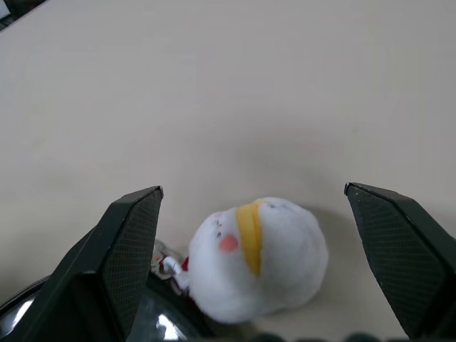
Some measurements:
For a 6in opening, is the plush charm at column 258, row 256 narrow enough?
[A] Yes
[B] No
A

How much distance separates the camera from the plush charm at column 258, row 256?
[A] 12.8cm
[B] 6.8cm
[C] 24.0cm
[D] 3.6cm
A

